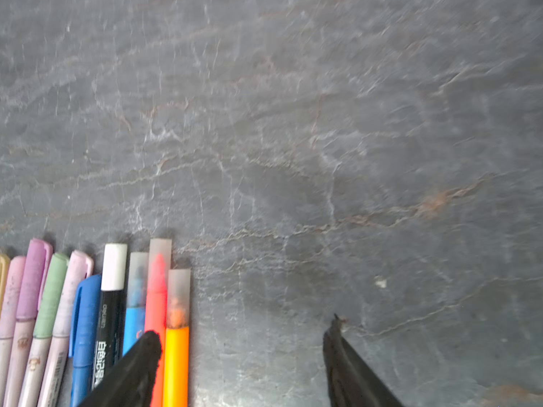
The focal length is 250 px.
I need to point straight at the outer orange marker at 176,372. How much left/right, how much up/down?
Options: 3.9 cm to the left, 7.3 cm up | 3.9 cm to the right, 7.3 cm up | 3.9 cm to the right, 7.3 cm down | 3.9 cm to the left, 7.3 cm down
-> 3.9 cm to the left, 7.3 cm down
Still short of the outer orange marker at 176,372 after the jaws advance 9 cm straight ahead?
Options: No | Yes
-> No
